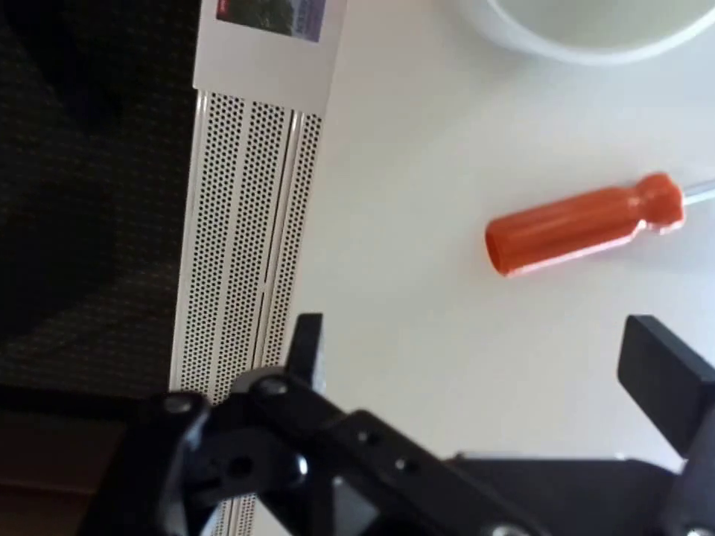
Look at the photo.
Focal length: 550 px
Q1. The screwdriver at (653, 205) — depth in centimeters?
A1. 24.2 centimeters

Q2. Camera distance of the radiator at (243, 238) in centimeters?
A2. 45.7 centimeters

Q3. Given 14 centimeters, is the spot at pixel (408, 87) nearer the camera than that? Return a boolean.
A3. False

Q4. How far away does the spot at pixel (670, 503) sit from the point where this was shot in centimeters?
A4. 7.3 centimeters

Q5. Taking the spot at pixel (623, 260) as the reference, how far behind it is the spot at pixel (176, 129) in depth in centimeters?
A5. 75.4 centimeters

